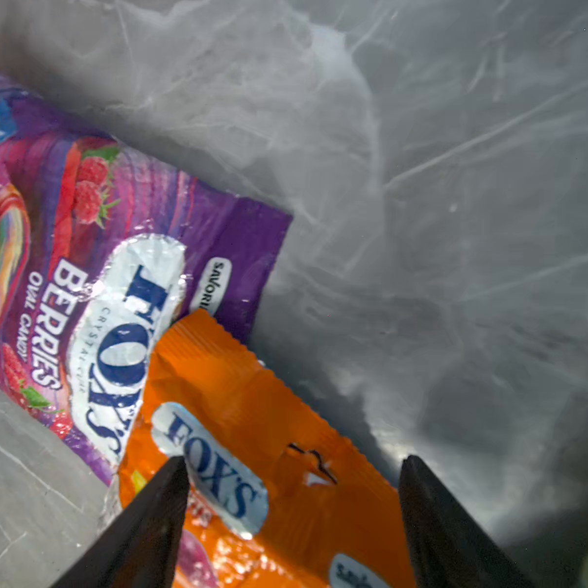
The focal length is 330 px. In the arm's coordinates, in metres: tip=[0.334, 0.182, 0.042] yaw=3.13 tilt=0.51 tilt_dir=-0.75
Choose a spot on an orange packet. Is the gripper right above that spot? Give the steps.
Orange packet: pixel (292, 511)
Spot straight below the gripper: (297, 457)
Offset right in the picture ≈ 0.002 m
Offset up in the picture ≈ -0.011 m
Picture right, in the arm's axes = (cos(yaw), sin(yaw)) = (cos(3.13), sin(3.13)) = (-1.000, 0.012)
Picture up, in the arm's axes = (-sin(yaw), cos(yaw)) = (-0.012, -1.000)
Move = offset right · picture right + offset up · picture up = 0.002 · (-1.000, 0.012) + (-0.011) · (-0.012, -1.000) = (-0.002, 0.011) m
Goal = tip + move = (0.334, 0.182) + (-0.002, 0.011) = (0.332, 0.193) m
Distance to move = √((-0.002)² + 0.011²) = 0.011 m
Lined up (within 0.02 m)? 0.011 < 0.02, so yes
